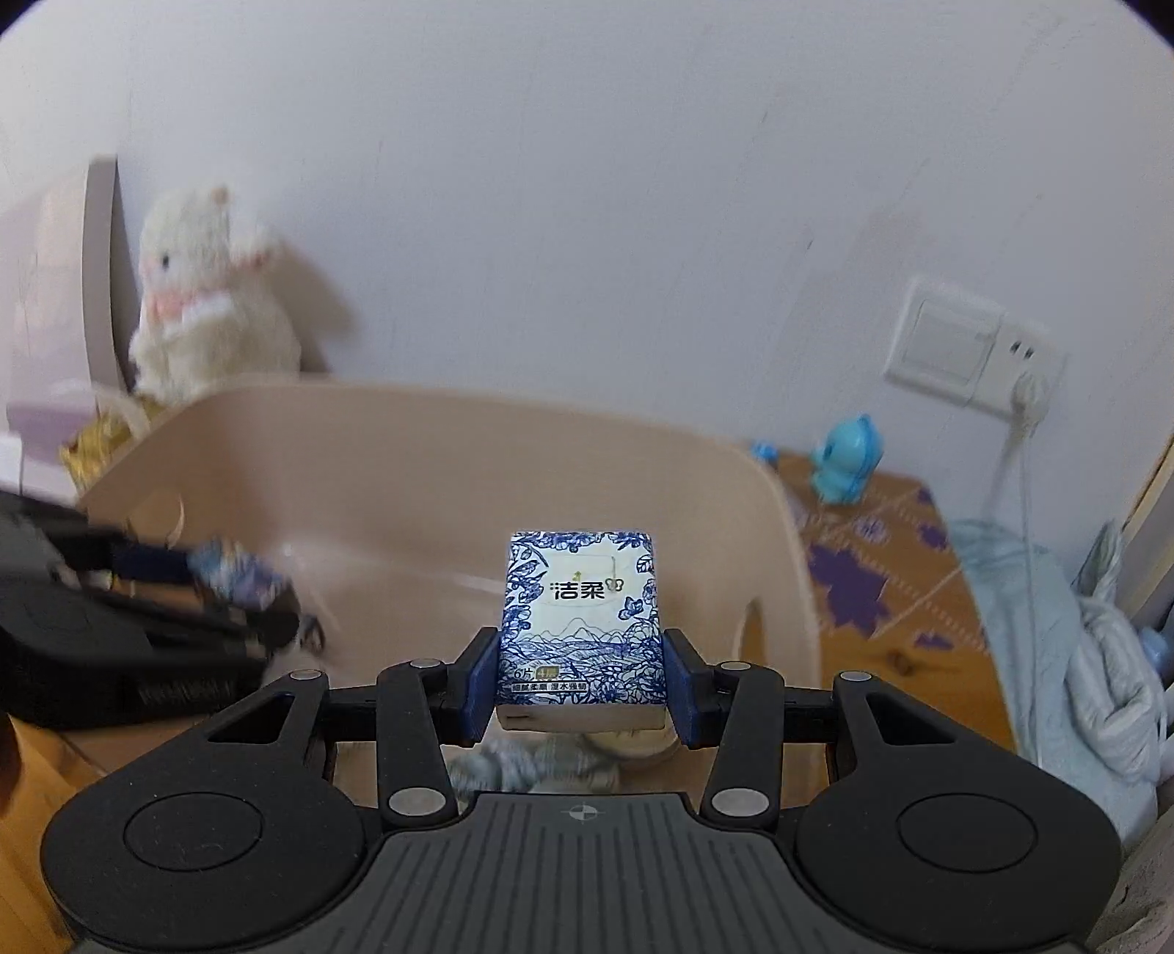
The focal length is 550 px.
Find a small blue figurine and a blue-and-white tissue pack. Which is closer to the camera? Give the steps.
Small blue figurine: at (845, 461), depth ≈ 37.3 cm
Blue-and-white tissue pack: at (580, 664), depth ≈ 12.9 cm
Compare the depths: 12.9 < 37.3
Closer to the camera: blue-and-white tissue pack
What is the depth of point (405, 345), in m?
0.449
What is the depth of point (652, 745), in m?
0.217
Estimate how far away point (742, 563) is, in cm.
22.3
